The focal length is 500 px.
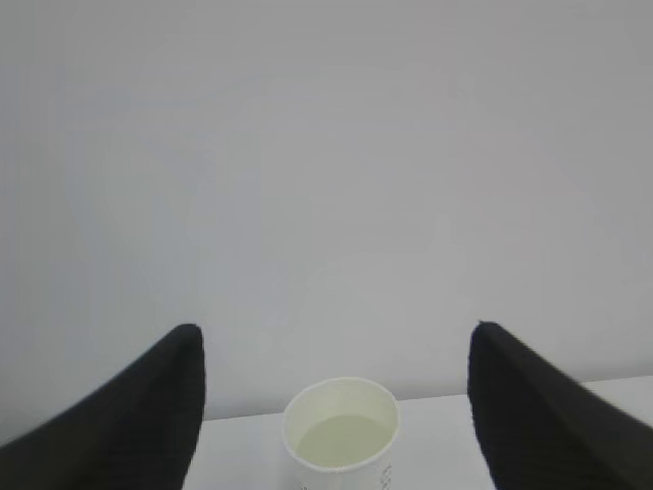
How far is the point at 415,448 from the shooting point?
47.3 centimetres

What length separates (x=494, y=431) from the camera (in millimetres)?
99

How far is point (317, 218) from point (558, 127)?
222 mm

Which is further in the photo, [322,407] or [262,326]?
[262,326]

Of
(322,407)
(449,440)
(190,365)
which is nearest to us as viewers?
(190,365)

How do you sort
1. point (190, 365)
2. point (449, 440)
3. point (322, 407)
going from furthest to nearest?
point (449, 440) > point (322, 407) > point (190, 365)

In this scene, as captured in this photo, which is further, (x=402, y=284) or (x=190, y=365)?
(x=402, y=284)

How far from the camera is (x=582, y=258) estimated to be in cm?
49.2

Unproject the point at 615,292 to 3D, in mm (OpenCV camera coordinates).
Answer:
(292, 65, 511)

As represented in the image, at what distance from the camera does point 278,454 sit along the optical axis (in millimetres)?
482

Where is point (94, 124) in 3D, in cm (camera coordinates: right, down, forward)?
(-19.0, -8.5, 41.3)

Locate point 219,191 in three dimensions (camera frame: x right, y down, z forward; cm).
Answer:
(-9.5, -3.3, 44.5)

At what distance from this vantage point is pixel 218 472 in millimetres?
470

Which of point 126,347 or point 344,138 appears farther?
point 126,347

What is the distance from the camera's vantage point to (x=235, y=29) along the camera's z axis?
0.386 metres

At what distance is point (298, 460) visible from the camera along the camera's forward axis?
12.84 inches

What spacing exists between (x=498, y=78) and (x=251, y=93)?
0.658 feet

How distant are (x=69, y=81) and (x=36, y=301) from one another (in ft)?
0.717

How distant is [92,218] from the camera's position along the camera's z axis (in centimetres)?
45.1

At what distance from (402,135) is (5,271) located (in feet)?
1.256

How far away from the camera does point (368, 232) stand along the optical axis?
1.539ft

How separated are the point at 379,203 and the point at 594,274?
232 mm

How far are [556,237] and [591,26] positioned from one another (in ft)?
0.615
